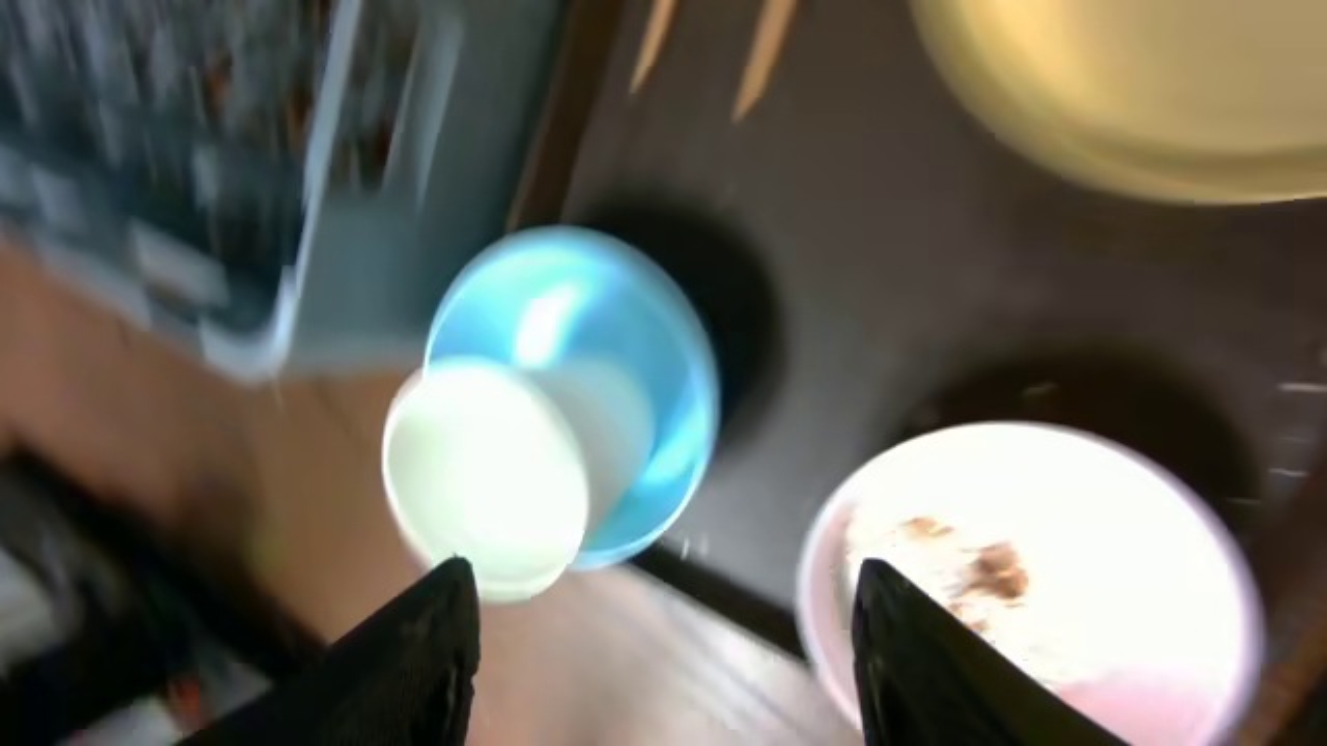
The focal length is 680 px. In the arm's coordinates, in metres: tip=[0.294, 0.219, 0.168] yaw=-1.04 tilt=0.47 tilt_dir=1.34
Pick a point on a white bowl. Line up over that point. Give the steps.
White bowl: pixel (1089, 506)
Where the gripper would land: (818, 414)
Error right in the picture ≈ 0.090 m
Error up in the picture ≈ -0.024 m
Picture right, in the arm's axes = (cos(yaw), sin(yaw)) = (cos(-1.04), sin(-1.04)) = (0.506, -0.862)
Picture up, in the arm's axes = (-sin(yaw), cos(yaw)) = (0.862, 0.506)
Move = error right · picture right + error up · picture up = 0.090 · (0.506, -0.862) + (-0.024) · (0.862, 0.506) = (0.025, -0.090) m
Target = tip + move = (0.294, 0.219) + (0.025, -0.090) = (0.319, 0.129) m
Distance to move = √(0.025² + (-0.090)²) = 0.093 m
Lined up already (within 0.02 m)? 0.093 ≥ 0.02, so no
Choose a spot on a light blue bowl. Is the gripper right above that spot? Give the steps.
Light blue bowl: pixel (560, 299)
Where the gripper would land: (818, 414)
Error right in the picture ≈ -0.100 m
Error up in the picture ≈ 0.043 m
Picture right, in the arm's axes = (cos(yaw), sin(yaw)) = (cos(-1.04), sin(-1.04)) = (0.506, -0.862)
Picture up, in the arm's axes = (-sin(yaw), cos(yaw)) = (0.862, 0.506)
Move = error right · picture right + error up · picture up = -0.100 · (0.506, -0.862) + 0.043 · (0.862, 0.506) = (-0.014, 0.108) m
Target = tip + move = (0.294, 0.219) + (-0.014, 0.108) = (0.280, 0.327) m
Distance to move = √((-0.014)² + 0.108²) = 0.109 m
Lined up (within 0.02 m)? 0.109 ≥ 0.02, so no
